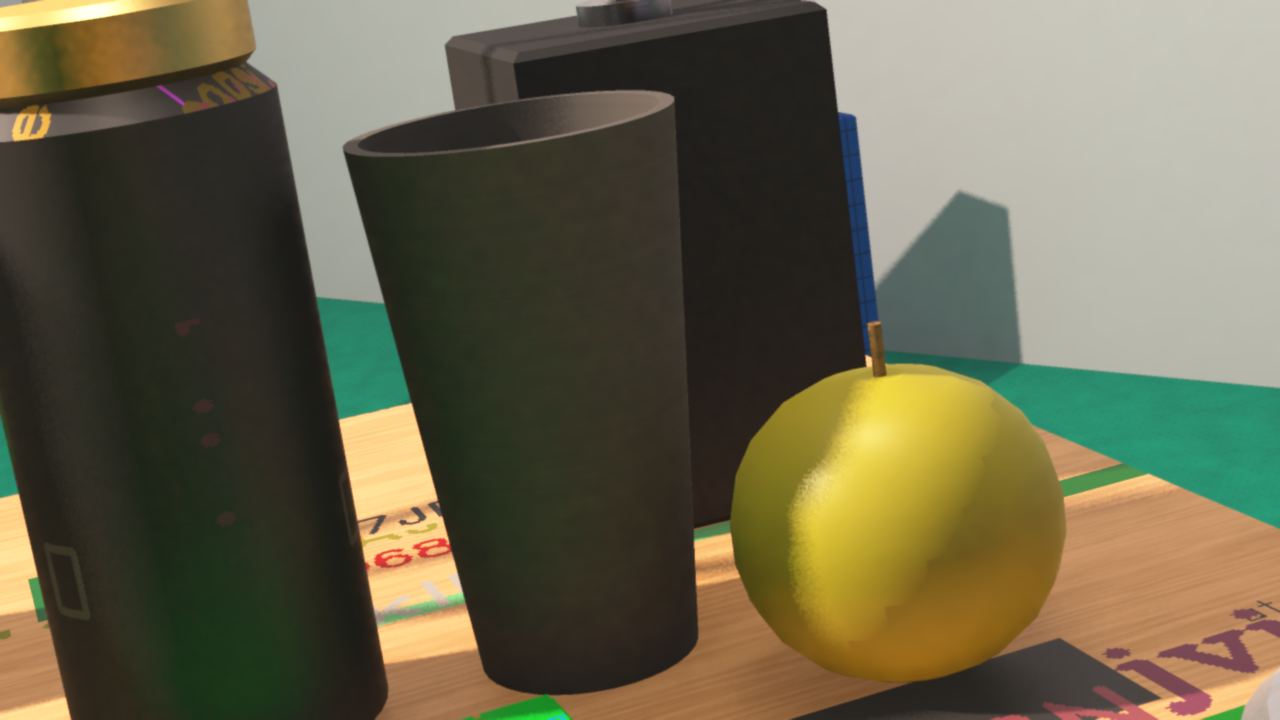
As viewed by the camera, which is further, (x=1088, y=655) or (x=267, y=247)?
(x=1088, y=655)

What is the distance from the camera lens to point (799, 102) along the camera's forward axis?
46.0 cm

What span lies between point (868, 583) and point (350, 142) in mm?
133

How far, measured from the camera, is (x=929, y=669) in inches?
14.25

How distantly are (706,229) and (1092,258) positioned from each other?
2599 millimetres

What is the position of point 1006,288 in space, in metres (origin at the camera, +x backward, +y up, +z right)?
(-3.092, 0.111, 0.571)

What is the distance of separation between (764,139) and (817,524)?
13.3 cm

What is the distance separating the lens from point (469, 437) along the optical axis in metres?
0.379

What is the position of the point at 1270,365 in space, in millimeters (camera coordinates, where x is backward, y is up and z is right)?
(-2819, -8, 896)

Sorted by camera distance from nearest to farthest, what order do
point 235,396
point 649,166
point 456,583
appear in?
point 235,396
point 649,166
point 456,583

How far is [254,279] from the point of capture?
1.146 feet

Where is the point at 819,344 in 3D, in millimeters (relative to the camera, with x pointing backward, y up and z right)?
(-475, 4, 43)

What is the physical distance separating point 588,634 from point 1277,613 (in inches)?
5.28

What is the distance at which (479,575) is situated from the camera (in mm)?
393

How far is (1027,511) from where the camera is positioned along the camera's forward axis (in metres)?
0.356

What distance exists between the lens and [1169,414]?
2.772 m

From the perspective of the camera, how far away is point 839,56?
3.186 m

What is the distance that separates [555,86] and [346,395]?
3.096 meters

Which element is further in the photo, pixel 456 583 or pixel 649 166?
pixel 456 583

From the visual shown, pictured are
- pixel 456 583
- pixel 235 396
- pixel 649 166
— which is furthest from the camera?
pixel 456 583

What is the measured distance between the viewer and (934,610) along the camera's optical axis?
1.152ft

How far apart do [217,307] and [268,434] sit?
1.00 inches
